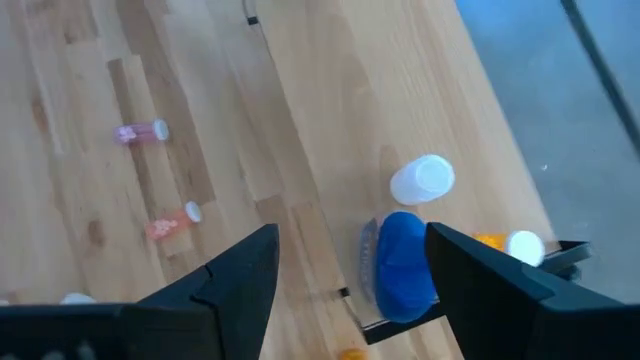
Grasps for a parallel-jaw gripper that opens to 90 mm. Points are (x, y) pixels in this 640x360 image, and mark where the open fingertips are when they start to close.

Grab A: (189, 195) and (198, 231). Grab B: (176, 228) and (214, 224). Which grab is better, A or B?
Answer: A

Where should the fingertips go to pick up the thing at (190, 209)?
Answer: [[181, 214], [208, 210]]

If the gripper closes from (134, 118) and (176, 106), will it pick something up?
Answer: No

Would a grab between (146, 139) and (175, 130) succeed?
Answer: Yes

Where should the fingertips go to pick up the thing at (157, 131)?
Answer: [[144, 133], [174, 127]]

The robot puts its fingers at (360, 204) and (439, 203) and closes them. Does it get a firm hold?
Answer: No

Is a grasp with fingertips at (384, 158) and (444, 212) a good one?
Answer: Yes

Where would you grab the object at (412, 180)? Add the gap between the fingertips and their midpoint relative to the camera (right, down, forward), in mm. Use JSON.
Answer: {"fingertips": [[383, 184], [453, 187]], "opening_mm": 58, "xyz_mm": [74, 4, 260]}

